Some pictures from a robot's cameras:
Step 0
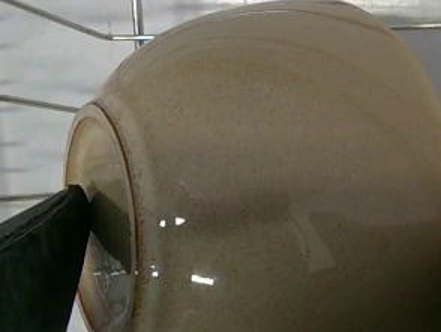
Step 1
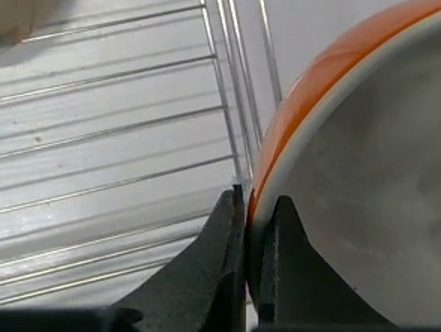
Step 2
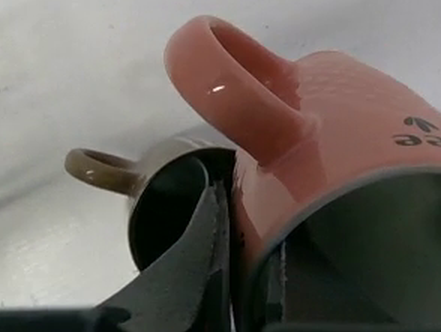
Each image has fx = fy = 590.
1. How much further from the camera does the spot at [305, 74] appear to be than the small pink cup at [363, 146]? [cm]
4.8 centimetres.
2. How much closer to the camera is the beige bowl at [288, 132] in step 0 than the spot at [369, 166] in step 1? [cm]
6.3 centimetres.
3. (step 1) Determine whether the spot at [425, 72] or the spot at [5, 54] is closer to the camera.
The spot at [425, 72].
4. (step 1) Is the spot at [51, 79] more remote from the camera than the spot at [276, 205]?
Yes.
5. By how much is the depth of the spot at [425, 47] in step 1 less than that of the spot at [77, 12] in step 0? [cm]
11.0 centimetres.
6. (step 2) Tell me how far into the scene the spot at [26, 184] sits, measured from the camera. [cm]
30.8 centimetres.
